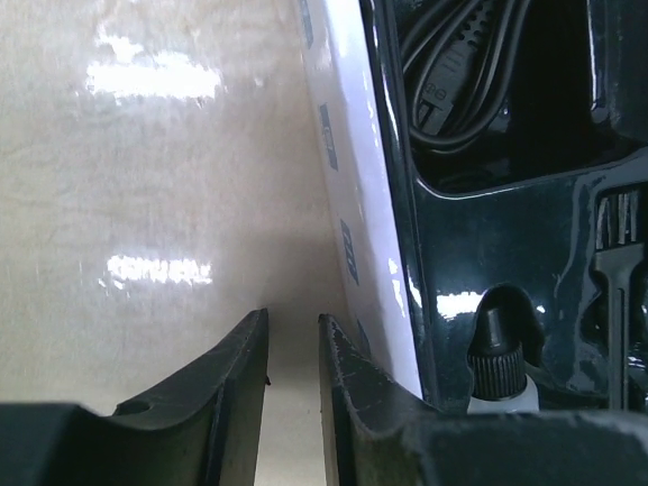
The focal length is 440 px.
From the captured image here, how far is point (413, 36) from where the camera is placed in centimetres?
12.1

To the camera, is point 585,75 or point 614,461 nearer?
point 614,461

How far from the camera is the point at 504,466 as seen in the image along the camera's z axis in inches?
1.21

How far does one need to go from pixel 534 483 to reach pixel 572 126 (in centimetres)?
11.7

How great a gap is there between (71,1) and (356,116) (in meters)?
0.090

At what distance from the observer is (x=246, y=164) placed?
138mm

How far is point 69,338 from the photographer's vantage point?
14.6 centimetres

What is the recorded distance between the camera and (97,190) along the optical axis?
13.5 cm

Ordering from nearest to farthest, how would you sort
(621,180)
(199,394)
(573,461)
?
(573,461)
(199,394)
(621,180)

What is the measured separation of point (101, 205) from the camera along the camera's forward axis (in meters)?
0.137

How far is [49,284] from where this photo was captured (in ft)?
0.463

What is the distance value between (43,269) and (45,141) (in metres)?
0.041

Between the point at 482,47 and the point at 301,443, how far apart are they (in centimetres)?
14.8

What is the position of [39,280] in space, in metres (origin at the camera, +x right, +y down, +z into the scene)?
(-0.093, 0.012, 0.141)

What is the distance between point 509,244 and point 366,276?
0.038m

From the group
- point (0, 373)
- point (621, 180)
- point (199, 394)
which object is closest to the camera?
point (199, 394)

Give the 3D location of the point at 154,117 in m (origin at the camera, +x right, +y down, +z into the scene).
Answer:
(-0.051, -0.038, 0.132)

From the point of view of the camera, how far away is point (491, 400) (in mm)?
121

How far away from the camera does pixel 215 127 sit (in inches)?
5.27

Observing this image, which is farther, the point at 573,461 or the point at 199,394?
the point at 199,394

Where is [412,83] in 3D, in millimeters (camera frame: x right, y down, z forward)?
(25, -45, 125)

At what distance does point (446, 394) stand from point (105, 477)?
98 mm

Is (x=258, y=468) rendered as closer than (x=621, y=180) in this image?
No
